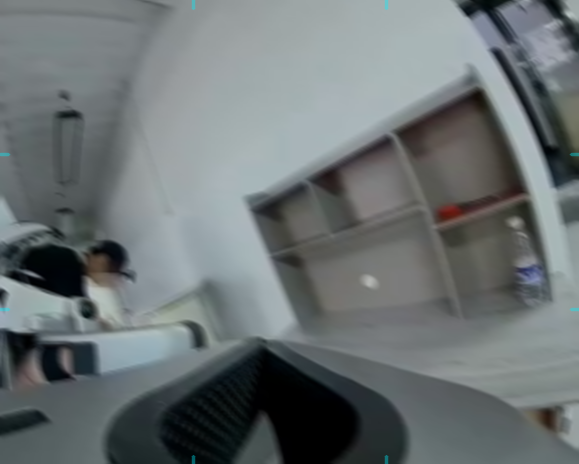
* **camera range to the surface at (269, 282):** 1.23m
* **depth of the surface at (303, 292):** 1.05m
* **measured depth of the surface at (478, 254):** 0.64m
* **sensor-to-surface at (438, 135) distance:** 0.62m
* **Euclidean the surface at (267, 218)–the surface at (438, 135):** 0.69m
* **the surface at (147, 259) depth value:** 2.26m
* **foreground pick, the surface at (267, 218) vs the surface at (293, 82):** the surface at (293, 82)
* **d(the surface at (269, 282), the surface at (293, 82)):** 0.92m
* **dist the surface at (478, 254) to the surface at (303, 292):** 0.67m
